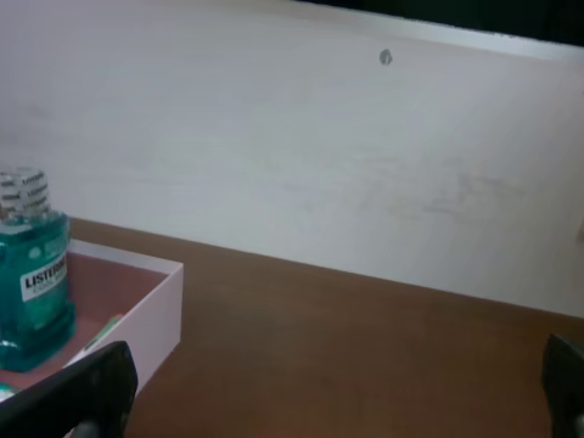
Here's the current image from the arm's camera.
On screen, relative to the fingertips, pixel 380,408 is lower.
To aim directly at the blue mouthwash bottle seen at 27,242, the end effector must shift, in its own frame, down.
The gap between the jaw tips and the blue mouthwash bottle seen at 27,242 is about 32.9 cm.
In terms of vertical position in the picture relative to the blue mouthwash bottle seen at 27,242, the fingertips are further down.
